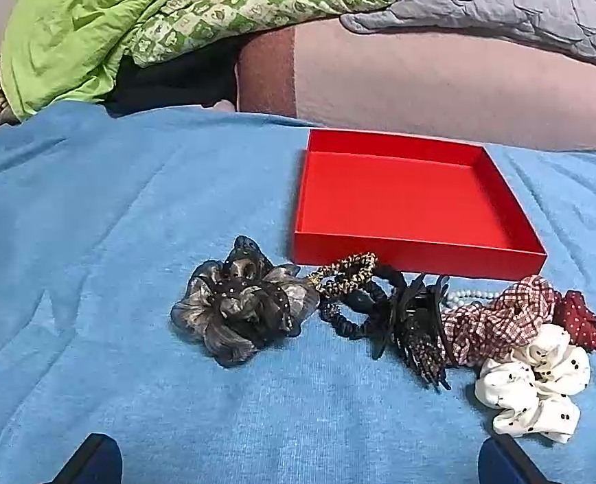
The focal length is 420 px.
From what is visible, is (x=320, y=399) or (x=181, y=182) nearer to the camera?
(x=320, y=399)

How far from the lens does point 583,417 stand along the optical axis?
0.237m

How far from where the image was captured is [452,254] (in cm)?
34.8

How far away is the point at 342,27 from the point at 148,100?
1.136 feet

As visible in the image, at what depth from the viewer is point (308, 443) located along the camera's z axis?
0.232 m

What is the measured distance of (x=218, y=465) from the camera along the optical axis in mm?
218

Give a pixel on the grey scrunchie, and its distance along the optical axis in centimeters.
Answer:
[240,303], 26.8 centimeters

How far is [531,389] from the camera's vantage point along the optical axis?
8.93 inches

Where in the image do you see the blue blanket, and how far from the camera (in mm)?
(31, 269), 358 mm

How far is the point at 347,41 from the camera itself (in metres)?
0.633

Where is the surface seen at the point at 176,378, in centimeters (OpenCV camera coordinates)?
(-8.4, 9.1, 27.0)

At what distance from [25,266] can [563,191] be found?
0.666 meters

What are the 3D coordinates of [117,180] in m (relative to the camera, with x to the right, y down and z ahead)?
(-0.223, -0.084, 0.493)

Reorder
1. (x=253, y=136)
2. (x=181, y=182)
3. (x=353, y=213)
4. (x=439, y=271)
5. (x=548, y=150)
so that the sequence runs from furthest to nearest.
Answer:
(x=548, y=150), (x=253, y=136), (x=181, y=182), (x=353, y=213), (x=439, y=271)

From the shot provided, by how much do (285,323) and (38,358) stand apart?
19.6 cm

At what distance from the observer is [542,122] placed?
643mm

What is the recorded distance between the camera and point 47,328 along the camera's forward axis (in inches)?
11.78

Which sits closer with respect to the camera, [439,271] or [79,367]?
[79,367]

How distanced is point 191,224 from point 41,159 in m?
0.329
